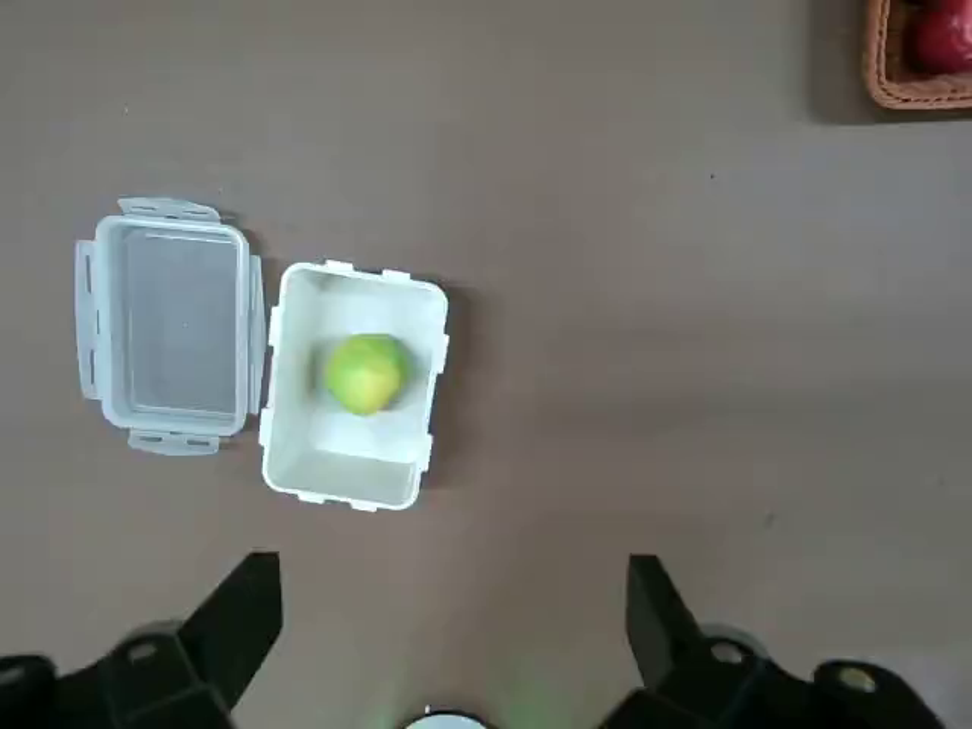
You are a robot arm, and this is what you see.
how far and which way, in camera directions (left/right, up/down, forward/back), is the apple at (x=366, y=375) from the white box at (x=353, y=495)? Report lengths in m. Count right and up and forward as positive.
[+0.012, +0.116, +0.007]
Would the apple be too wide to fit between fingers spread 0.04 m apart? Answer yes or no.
yes
